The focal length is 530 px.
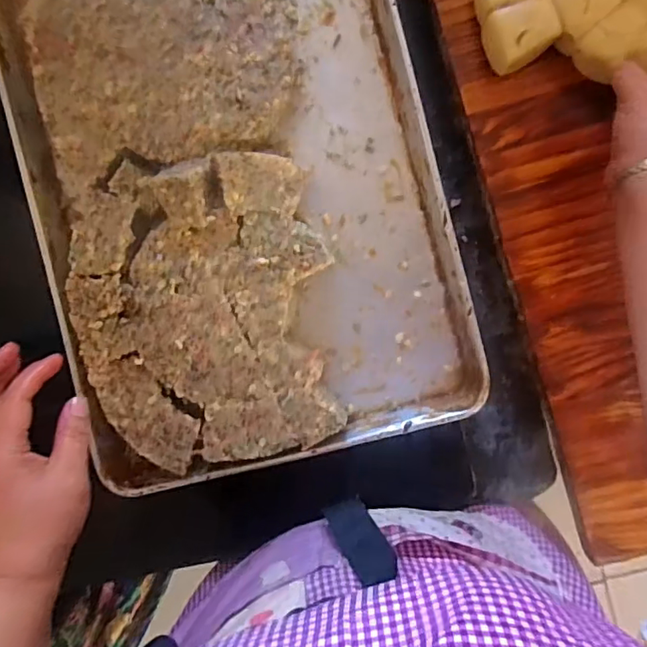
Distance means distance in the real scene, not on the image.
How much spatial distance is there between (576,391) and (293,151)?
0.377 meters

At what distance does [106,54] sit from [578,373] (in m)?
0.561

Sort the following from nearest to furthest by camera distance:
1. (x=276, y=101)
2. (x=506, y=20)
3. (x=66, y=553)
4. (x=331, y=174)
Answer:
1. (x=66, y=553)
2. (x=506, y=20)
3. (x=276, y=101)
4. (x=331, y=174)

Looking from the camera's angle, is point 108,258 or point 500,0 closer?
point 500,0

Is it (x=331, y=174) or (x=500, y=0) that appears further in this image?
(x=331, y=174)

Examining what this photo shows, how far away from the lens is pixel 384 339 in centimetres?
56.6

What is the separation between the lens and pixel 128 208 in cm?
52.8

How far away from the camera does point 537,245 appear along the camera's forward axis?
50.4 cm

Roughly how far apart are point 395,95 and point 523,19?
0.138 meters

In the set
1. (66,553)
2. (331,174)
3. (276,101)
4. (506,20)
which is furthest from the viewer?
(331,174)

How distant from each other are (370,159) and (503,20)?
0.592 ft

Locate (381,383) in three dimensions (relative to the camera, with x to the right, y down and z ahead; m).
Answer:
(0.062, 0.062, 0.566)

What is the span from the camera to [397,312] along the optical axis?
562 millimetres

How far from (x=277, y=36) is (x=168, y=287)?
26.8 centimetres

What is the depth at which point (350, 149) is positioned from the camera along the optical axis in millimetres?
549

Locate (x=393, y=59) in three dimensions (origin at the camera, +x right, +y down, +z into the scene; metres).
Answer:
(0.071, -0.269, 0.511)

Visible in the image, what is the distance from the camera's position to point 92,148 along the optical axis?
52.0 centimetres

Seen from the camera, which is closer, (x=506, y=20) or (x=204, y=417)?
(x=506, y=20)

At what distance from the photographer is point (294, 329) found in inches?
22.30

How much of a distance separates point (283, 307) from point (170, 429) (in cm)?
16.6

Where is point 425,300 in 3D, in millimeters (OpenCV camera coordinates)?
(108, -26, 554)

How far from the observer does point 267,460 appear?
0.538m

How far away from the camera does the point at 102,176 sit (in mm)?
524
